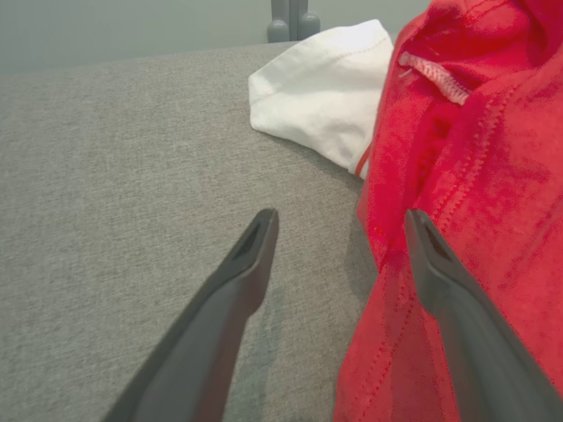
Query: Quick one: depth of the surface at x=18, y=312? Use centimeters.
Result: Roughly 15.7 cm.
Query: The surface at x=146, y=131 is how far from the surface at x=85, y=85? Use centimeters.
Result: Roughly 8.5 cm.
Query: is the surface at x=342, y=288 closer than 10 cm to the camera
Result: No.
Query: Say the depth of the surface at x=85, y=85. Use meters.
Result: Roughly 0.257 m.
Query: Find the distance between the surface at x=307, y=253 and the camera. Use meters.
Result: Roughly 0.165 m.
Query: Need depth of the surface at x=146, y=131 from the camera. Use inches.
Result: Roughly 8.6 in.
